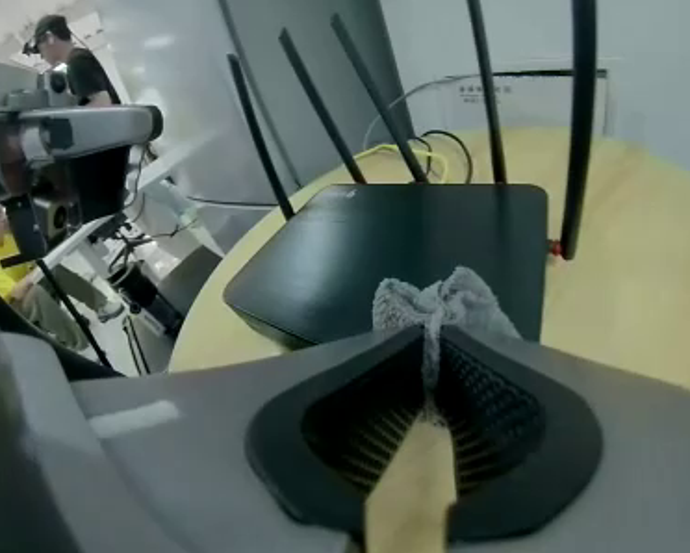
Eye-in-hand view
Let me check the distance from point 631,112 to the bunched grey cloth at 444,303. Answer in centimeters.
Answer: Roughly 42.4 cm.
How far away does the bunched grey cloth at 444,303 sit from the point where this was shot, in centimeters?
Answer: Roughly 12.0 cm.
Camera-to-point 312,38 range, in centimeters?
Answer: Roughly 44.2 cm.
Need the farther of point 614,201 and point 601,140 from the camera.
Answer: Point 601,140.
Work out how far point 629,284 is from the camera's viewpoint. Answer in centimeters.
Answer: Roughly 13.4 cm.
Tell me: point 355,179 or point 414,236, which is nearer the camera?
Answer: Point 414,236.
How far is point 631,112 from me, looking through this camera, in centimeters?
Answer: Roughly 20.6 cm.
